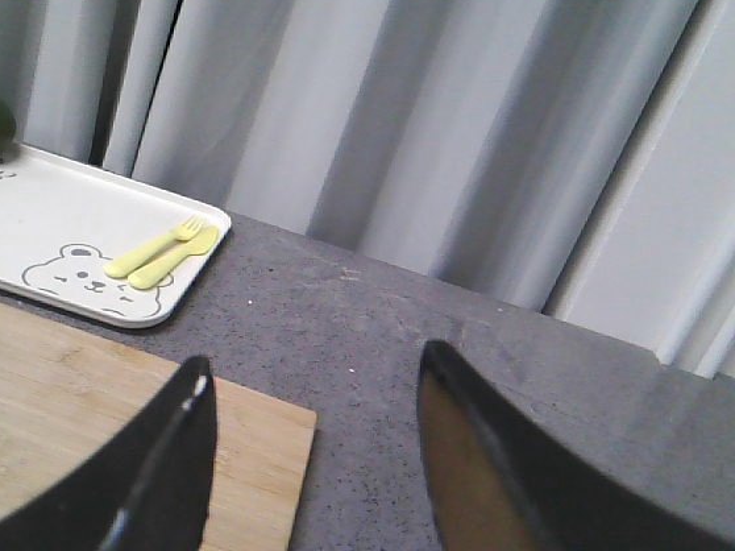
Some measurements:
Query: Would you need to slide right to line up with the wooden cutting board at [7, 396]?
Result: nope
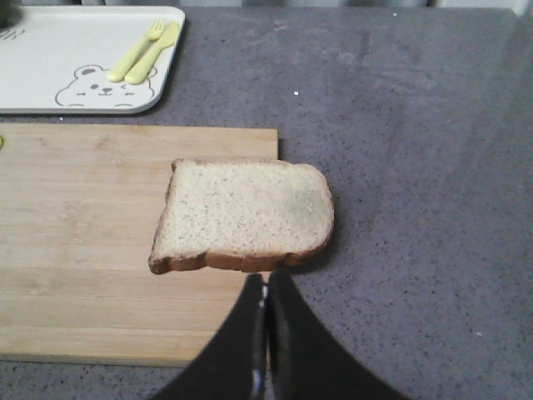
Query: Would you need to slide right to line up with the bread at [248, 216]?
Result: nope
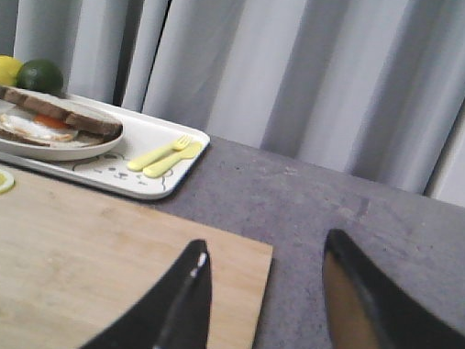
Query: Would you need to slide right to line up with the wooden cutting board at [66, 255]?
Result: nope
